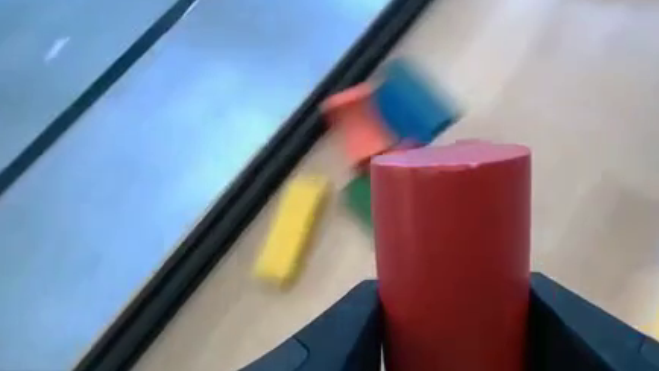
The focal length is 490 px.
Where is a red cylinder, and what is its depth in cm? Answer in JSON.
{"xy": [451, 189], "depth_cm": 8.0}
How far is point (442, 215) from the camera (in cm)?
8.1
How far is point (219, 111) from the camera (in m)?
1.419
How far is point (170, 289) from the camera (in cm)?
32.8
